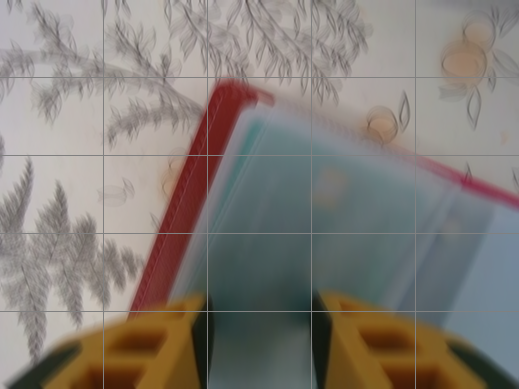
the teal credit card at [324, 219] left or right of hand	right
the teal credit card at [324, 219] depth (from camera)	9.1 centimetres
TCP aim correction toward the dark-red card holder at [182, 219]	left by 2.5 centimetres, up by 2.0 centimetres
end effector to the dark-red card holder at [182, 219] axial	1.8 centimetres
